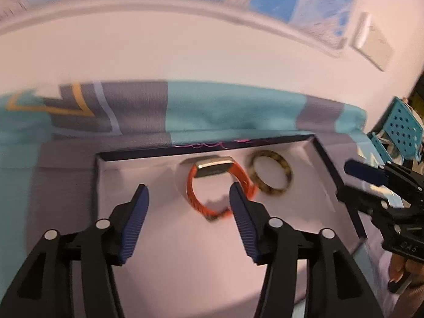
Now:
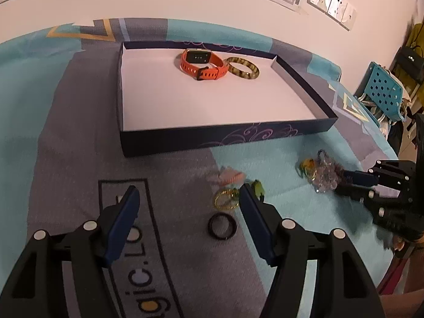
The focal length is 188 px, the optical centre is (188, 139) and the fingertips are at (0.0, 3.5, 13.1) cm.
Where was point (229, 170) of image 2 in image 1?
out of view
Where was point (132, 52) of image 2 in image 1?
[114, 164]
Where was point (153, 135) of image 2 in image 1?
out of view
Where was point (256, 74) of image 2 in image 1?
[289, 179]
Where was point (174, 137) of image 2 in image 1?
out of view
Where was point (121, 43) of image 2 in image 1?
[96, 153]
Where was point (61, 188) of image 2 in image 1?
out of view
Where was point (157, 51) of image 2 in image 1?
[152, 160]
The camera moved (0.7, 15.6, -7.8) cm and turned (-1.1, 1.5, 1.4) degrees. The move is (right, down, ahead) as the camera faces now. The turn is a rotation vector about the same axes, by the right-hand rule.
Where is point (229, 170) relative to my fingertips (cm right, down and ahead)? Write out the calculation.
Match in image 1: out of view, so can't triangulate
Depth ≈ 16.4 cm
Right of the camera ≈ 3.7 cm
Down from the camera ≈ 2.8 cm
Offset = (right, down, depth) - fingertips = (3.7, 2.8, 16.4) - (0.0, 3.5, 13.1) = (3.7, -0.7, 3.3) cm
Between the fingers? no
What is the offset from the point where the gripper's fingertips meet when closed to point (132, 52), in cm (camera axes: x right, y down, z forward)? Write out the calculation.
Match in image 1: (114, 164)
Lens distortion: too large to triangulate
Depth ≈ 25.3 cm
Right of the camera ≈ -8.5 cm
Down from the camera ≈ -13.2 cm
Offset = (right, down, depth) - fingertips = (-8.5, -13.2, 25.3) - (0.0, 3.5, 13.1) = (-8.5, -16.7, 12.2) cm
Between the fingers? no
